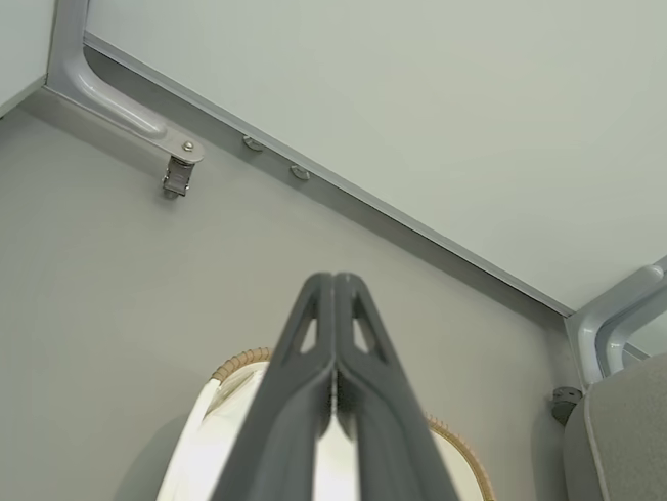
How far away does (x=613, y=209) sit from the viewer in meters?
0.783

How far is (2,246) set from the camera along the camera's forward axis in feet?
1.786

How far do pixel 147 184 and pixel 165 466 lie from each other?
1.287 feet

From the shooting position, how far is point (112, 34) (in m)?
0.710

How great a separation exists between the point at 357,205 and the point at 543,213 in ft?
1.041

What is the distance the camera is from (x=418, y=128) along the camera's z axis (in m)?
0.739

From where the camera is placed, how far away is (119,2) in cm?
67.9

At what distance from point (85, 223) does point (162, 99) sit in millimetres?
289

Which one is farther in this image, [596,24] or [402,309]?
[402,309]

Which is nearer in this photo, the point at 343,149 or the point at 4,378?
the point at 4,378

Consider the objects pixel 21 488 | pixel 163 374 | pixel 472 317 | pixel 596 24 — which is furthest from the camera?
pixel 472 317

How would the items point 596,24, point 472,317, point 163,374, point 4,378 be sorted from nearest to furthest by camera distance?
point 4,378
point 163,374
point 596,24
point 472,317

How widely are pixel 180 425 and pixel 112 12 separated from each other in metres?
0.568

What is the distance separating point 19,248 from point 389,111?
51.4 cm

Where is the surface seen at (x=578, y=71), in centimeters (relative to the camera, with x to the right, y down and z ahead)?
(32.2, -23.5, 65.4)

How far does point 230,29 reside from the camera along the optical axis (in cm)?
68.2

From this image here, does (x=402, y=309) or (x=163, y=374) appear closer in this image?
(x=163, y=374)

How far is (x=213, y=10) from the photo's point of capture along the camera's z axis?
2.196 ft

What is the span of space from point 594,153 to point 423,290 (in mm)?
337

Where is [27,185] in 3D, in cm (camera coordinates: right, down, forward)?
(-38.0, -8.2, 60.7)

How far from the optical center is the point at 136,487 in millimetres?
464

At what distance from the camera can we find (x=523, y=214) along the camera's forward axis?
81.1 cm

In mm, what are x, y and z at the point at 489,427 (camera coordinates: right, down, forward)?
(238, 266, 748)
